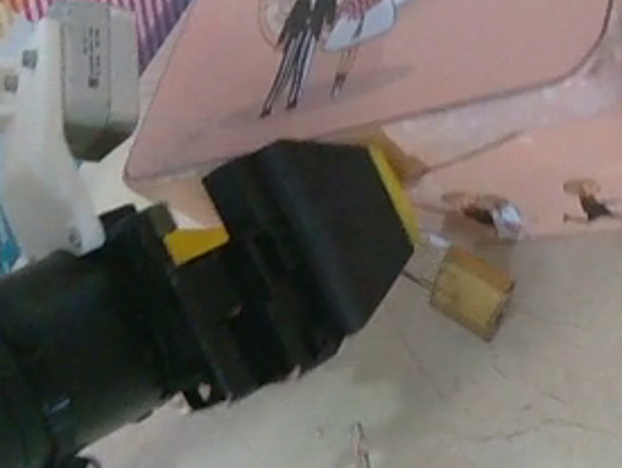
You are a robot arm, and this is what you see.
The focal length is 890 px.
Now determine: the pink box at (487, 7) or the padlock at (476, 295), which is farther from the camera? Out of the pink box at (487, 7) and the padlock at (476, 295), the one further from the camera is the padlock.
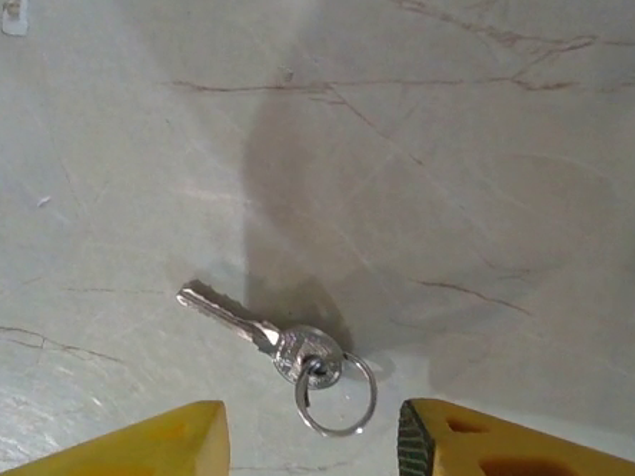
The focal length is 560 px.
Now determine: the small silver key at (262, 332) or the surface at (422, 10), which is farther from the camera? Out of the small silver key at (262, 332) and the surface at (422, 10), the one further from the camera is the small silver key at (262, 332).
